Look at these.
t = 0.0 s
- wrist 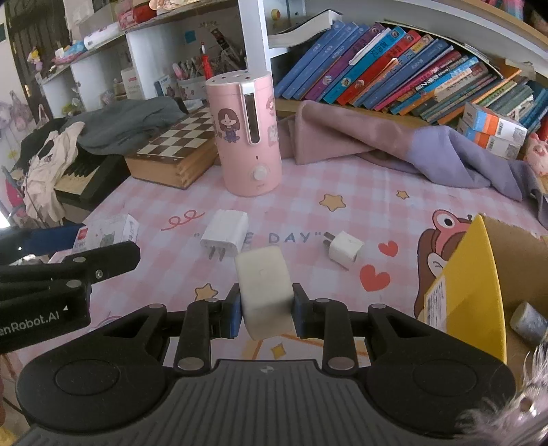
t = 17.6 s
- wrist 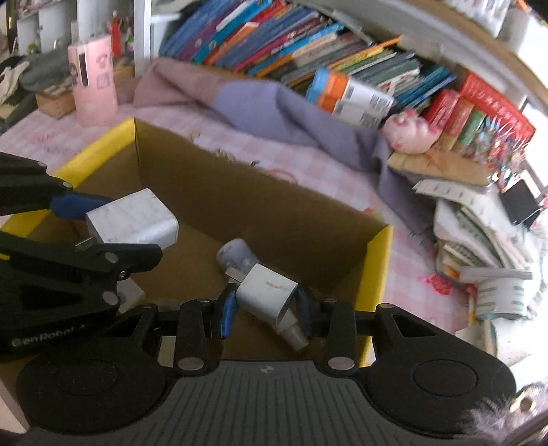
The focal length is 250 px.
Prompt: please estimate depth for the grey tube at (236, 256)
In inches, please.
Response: 8.9 in, roughly.

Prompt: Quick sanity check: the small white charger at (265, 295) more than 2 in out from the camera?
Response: Yes.

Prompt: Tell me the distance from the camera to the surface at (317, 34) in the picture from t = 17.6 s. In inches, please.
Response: Its depth is about 14.7 in.

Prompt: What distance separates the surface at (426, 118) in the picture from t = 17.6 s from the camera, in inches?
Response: 15.3 in.

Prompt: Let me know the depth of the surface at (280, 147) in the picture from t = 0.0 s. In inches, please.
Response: Approximately 16.2 in.

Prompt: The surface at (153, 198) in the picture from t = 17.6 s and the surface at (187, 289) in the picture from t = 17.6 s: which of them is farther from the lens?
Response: I'd go with the surface at (187, 289) in the picture from t = 17.6 s.

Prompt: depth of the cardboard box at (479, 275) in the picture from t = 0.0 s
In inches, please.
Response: Roughly 4.8 in from the viewpoint.

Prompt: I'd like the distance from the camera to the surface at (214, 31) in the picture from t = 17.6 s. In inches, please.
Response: Roughly 17.1 in from the viewpoint.

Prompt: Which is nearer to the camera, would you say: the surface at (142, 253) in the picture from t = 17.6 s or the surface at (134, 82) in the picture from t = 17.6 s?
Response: The surface at (142, 253) in the picture from t = 17.6 s is closer to the camera.

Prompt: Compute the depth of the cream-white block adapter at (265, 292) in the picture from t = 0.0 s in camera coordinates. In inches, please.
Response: About 4.8 in from the camera.

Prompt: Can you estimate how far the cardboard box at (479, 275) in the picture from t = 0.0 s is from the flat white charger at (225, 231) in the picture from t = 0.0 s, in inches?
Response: 9.7 in or so.

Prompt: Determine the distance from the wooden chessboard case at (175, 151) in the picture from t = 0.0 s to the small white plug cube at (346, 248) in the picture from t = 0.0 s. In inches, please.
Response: The distance is about 12.0 in.

